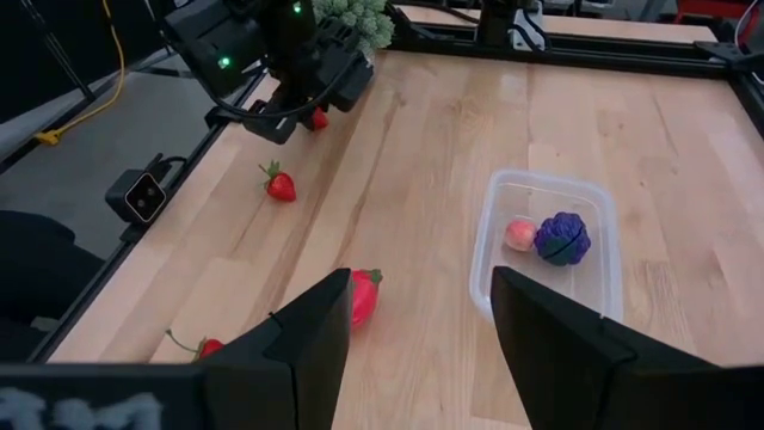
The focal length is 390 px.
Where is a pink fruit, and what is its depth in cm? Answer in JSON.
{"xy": [518, 234], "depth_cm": 38.8}
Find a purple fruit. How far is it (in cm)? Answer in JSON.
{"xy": [561, 237], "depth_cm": 36.3}
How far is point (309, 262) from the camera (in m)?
0.40
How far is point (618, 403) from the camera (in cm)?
5.7
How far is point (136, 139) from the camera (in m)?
1.90
